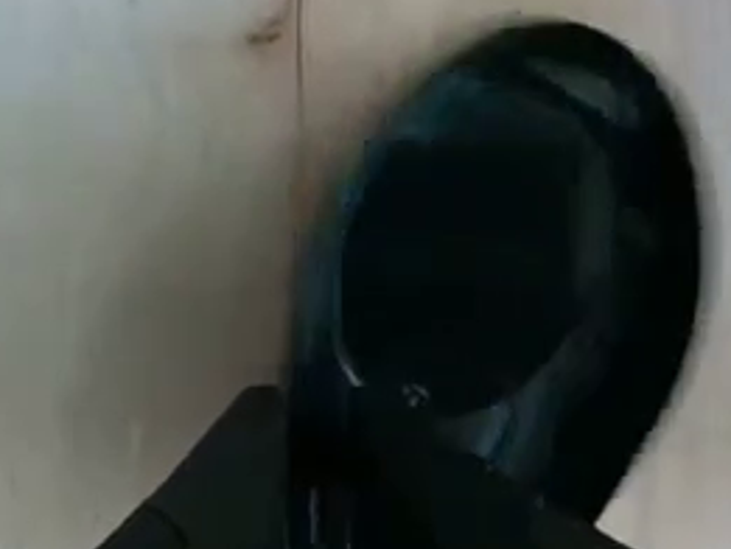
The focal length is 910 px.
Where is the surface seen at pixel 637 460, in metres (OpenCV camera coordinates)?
(0.035, 0.025, 0.126)

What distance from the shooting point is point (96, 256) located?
0.104 m

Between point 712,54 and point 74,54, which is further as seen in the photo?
point 712,54

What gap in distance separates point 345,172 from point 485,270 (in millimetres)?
21

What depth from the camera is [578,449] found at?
0.395ft

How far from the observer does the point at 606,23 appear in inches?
4.77

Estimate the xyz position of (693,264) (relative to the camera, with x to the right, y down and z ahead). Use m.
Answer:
(0.042, -0.001, 0.125)

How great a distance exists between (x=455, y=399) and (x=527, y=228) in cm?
2.3

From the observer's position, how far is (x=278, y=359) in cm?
10.9

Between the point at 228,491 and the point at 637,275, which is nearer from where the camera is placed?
the point at 228,491

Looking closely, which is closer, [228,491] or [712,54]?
[228,491]

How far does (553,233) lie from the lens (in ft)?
0.381

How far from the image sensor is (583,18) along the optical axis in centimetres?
12.0

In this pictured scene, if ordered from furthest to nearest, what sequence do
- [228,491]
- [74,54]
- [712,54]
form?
[712,54]
[74,54]
[228,491]

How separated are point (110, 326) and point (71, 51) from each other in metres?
0.032

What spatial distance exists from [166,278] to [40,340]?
0.016 metres

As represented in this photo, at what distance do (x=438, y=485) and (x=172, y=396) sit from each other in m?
0.040

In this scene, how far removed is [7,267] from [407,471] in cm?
5.1

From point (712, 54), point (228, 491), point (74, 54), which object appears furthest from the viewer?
point (712, 54)

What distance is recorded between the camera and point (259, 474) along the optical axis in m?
0.081

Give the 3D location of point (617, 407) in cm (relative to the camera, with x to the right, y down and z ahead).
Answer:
(3.2, 1.7, 12.2)

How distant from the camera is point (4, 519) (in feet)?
0.337

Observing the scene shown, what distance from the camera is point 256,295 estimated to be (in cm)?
10.8
